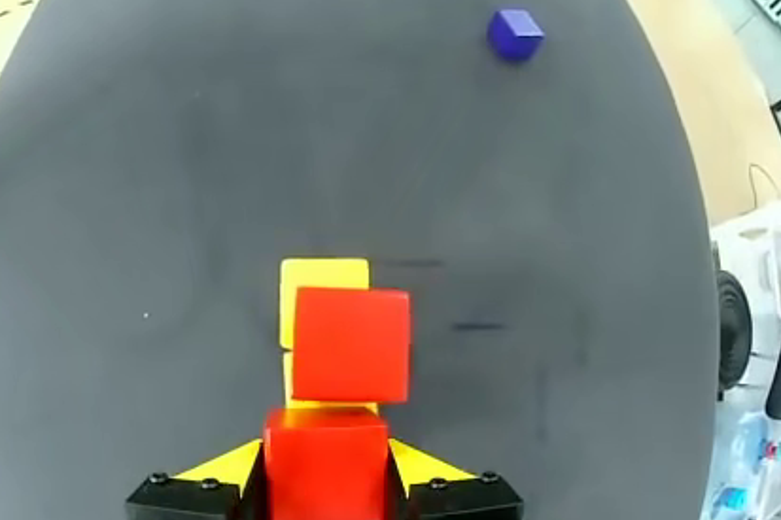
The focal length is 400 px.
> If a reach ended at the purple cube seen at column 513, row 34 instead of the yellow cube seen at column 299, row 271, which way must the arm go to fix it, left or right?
left
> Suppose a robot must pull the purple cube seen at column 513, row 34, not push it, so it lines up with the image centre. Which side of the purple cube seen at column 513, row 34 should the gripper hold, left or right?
left
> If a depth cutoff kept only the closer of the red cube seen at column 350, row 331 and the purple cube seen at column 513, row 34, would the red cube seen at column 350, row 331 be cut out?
no
